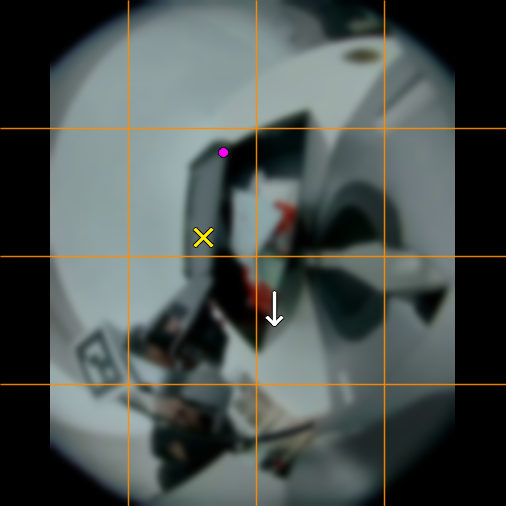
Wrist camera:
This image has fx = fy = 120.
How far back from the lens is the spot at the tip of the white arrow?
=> 0.124 m, roughly.
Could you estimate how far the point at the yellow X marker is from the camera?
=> 0.173 m or so.
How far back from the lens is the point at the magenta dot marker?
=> 0.117 m, roughly.
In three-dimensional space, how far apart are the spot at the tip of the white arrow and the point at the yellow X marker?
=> roughly 0.153 m
